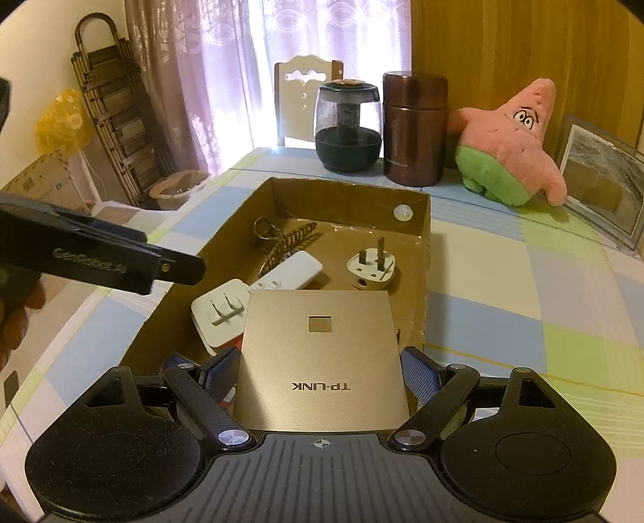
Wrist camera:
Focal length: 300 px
The point at (119, 68) appears at a camera distance of 1.340 m.
In the real scene, the point at (257, 487) and the point at (207, 483) are separated by 0.009 m, point to point.
Along the camera's viewing axis, the point at (356, 70) is 1.146 m out.
The distance from the camera to the point at (232, 175) is 0.559 m.
The range from the camera to the point at (451, 298) is 0.303 m.
Comparing the point at (257, 487) with the point at (153, 229), the object at greater depth is the point at (153, 229).
The camera's distance to the point at (207, 483) comes out to 0.042 m.
